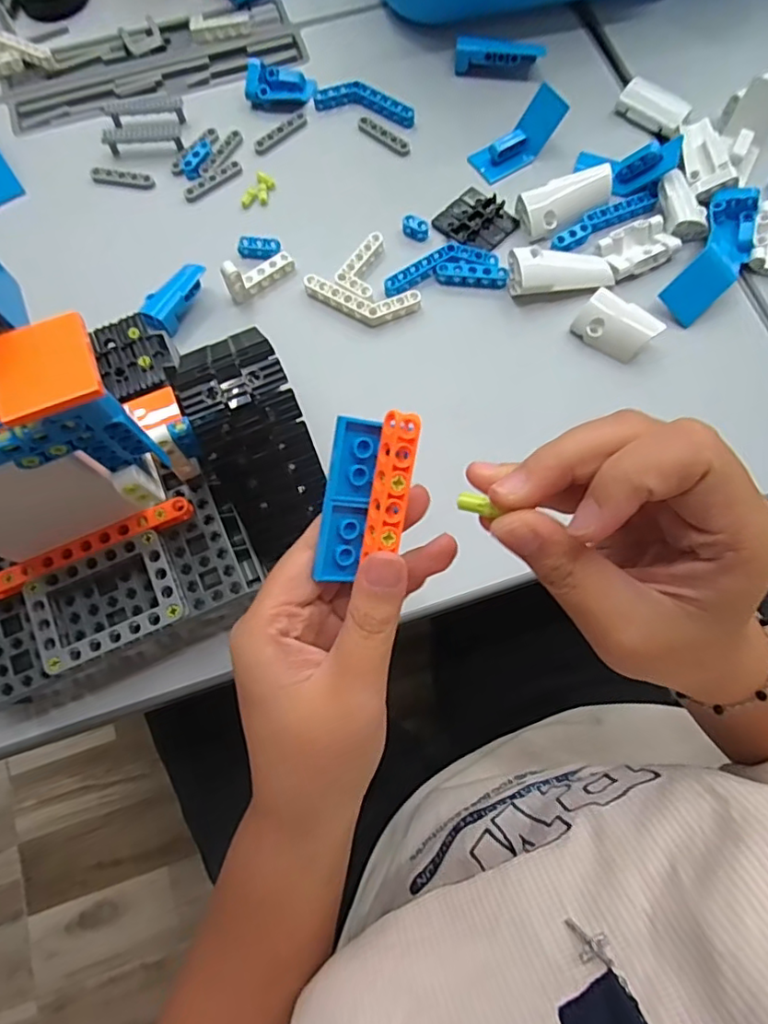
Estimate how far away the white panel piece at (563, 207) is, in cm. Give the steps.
Edge pixels: (519, 221), (612, 182)
True size ≈ 7.2 cm
Size in pixels = √((612 − 519)² + (221 − 182)²) = 101 px
Focal length ≈ 570 px
Distance = focal length × true size / size in pixels = 570 × 7.2 / 101 = 40.6 cm
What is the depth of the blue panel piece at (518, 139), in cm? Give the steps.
Edge pixels: (482, 178), (563, 98)
True size ≈ 8.4 cm
Size in pixels = √((563 − 482)² + (178 − 98)²) = 114 px
Distance = focal length × true size / size in pixels = 570 × 8.4 / 114 = 42.0 cm
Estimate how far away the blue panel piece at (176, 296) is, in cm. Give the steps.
Edge pixels: (192, 264), (157, 329)
True size ≈ 5.1 cm
Size in pixels = √((192 − 157)² + (329 − 264)²) = 74 px
Distance = focal length × true size / size in pixels = 570 × 5.1 / 74 = 39.3 cm
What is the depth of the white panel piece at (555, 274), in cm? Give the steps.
Edge pixels: (508, 280), (612, 271)
True size ≈ 7.1 cm
Size in pixels = √((612 − 508)² + (280 − 271)²) = 104 px
Distance = focal length × true size / size in pixels = 570 × 7.1 / 104 = 38.9 cm
